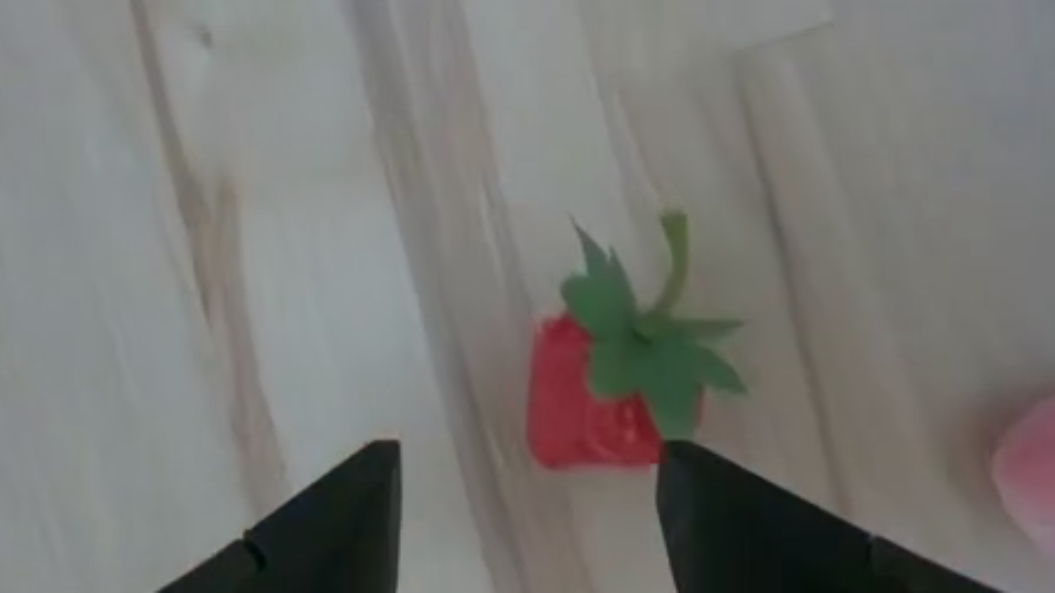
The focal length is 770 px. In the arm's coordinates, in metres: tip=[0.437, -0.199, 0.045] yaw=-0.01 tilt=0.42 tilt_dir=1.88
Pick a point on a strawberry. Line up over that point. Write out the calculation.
Strawberry: at (611, 396)
Where the gripper would land: (548, 455)
Error right in the picture ≈ 0.011 m
Error up in the picture ≈ 0.011 m
Picture right, in the arm's axes = (cos(yaw), sin(yaw)) = (cos(-0.01), sin(-0.01)) = (1.000, -0.010)
Picture up, in the arm's axes = (-sin(yaw), cos(yaw)) = (0.010, 1.000)
Move = error right * picture right + error up * picture up = 0.011 * (1.000, -0.010) + 0.011 * (0.010, 1.000) = (0.011, 0.011) m
Target = tip + move = (0.437, -0.199) + (0.011, 0.011) = (0.448, -0.188) m
Distance to move = sqrt(0.011^2 + 0.011^2) = 0.016 m
Lined up before moving (within 0.02 m)? 0.016 < 0.02, so yes
